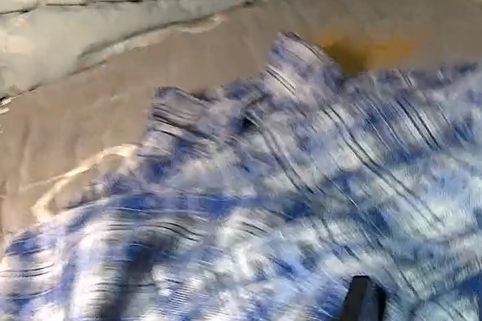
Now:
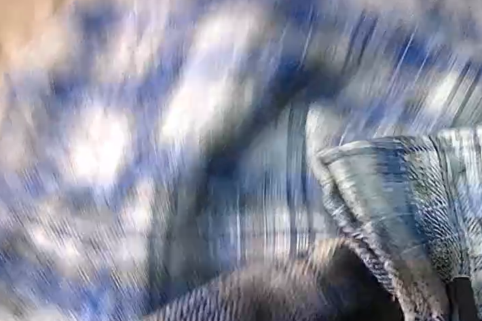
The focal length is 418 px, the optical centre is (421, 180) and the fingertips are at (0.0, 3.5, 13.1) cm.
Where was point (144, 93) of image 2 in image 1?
[65, 291]
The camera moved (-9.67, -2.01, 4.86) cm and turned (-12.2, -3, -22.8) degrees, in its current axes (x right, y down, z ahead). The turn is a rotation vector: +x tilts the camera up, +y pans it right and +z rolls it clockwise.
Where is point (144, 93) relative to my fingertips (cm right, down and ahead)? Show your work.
Same point in image 1: (65, 291)
Lens distortion: too large to triangulate
Estimated depth ≈ 15.7 cm
Right of the camera ≈ -12.6 cm
Down from the camera ≈ -3.9 cm
Offset = (right, down, depth) - fingertips = (-12.6, -3.9, 15.7) - (0.0, 3.5, 13.1) = (-12.6, -7.4, 2.6) cm
Between the fingers? no
